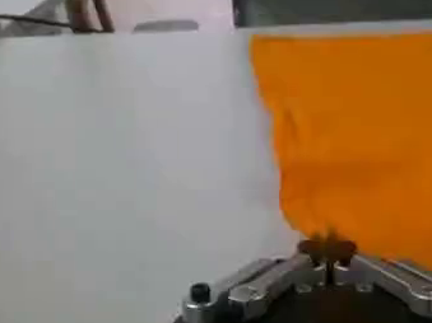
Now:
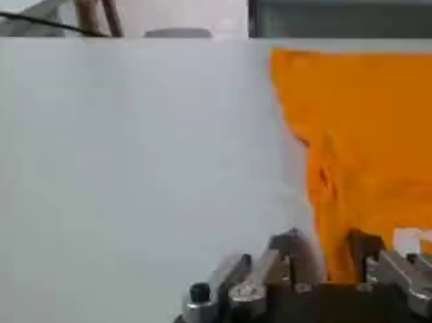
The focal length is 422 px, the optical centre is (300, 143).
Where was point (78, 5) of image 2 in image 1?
[69, 3]
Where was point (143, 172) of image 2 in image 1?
[148, 140]
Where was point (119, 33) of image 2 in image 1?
[109, 28]
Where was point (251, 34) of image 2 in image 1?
[236, 24]
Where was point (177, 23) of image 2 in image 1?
[165, 15]
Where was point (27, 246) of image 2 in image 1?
[67, 193]
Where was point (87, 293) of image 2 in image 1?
[116, 220]
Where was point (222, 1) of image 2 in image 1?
out of view
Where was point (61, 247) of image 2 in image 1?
[93, 193]
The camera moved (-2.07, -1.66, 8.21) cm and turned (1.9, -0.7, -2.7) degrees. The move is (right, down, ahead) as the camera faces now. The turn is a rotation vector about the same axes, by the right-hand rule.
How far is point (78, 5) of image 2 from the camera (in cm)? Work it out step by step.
Same point in image 1: (69, 3)
Lens distortion: small
Corrected for the turn = (69, 3) rotated by (-1.9, 0.7, 2.7) degrees = (84, 9)
Shift in x = 84 − 78 = 6 px, too small to triangulate
Depth by eye ≈ 115.9 cm
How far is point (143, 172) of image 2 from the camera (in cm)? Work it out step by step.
Same point in image 1: (148, 140)
Lens distortion: small
Corrected for the turn = (148, 140) rotated by (-1.9, 0.7, 2.7) degrees = (154, 147)
Shift in y = 147 − 172 = -25 px
Pixels from centre = 147 − 143 = 4 px
Depth = (focal length × move down − pixels from centre × move ahead) ÷ shift = (422 × (-1.66) − 4 × 8.21) ÷ (-25) = (-700.52 − 32.84) ÷ (-25) = -733.36 ÷ (-25) = 29.3 cm
